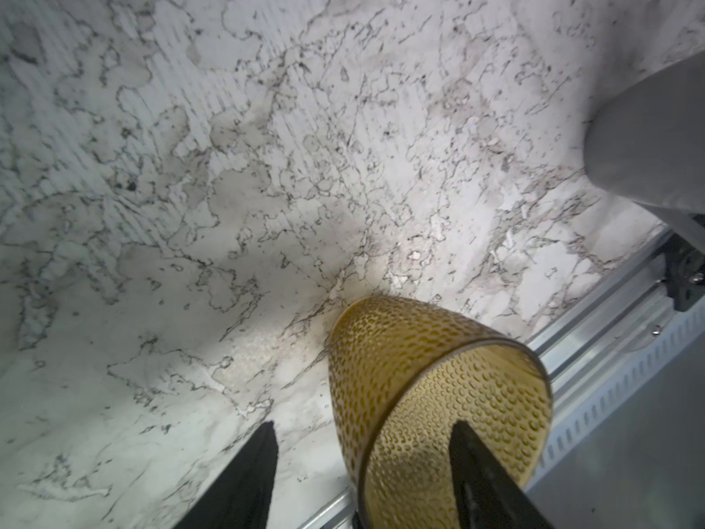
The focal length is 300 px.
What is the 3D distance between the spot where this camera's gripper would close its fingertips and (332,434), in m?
0.085

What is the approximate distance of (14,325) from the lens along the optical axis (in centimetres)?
11.3

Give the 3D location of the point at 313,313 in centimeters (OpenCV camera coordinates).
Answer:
(-1.9, 2.4, 15.0)

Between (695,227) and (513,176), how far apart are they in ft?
0.365

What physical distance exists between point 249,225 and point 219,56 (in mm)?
61

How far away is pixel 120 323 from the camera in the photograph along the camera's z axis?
0.123 m

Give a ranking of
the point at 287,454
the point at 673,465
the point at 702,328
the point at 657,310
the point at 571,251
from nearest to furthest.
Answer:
the point at 287,454 → the point at 571,251 → the point at 657,310 → the point at 702,328 → the point at 673,465

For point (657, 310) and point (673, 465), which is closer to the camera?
point (657, 310)

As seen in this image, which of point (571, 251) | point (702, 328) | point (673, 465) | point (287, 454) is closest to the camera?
point (287, 454)

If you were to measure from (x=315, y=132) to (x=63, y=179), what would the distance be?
9.4cm

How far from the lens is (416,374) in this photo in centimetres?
7.8

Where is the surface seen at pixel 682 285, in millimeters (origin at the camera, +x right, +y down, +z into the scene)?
(283, 17, 244)

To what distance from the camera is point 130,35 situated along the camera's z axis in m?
0.108

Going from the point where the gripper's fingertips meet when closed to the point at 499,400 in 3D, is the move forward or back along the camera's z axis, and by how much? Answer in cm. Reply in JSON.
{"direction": "forward", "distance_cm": 2.3}

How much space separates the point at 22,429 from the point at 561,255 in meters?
0.295

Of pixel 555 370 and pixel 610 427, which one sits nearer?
pixel 555 370

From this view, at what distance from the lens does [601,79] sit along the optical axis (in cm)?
18.1

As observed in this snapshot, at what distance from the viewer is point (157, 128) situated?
4.53 inches

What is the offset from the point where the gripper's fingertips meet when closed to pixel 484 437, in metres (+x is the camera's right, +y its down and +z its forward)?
(0.052, 0.013, 0.025)

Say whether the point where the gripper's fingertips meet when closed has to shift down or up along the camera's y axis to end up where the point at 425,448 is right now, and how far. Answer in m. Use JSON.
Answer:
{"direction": "down", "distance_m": 0.025}

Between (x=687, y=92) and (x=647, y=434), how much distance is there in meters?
0.322

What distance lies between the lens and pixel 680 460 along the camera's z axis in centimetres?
33.8

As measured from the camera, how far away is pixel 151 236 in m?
0.121

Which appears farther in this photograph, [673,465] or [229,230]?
[673,465]

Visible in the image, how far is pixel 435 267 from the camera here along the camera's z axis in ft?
0.554

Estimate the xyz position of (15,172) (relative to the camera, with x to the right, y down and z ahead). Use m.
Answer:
(-0.114, -0.029, 0.105)

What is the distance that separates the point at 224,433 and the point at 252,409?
0.66 inches
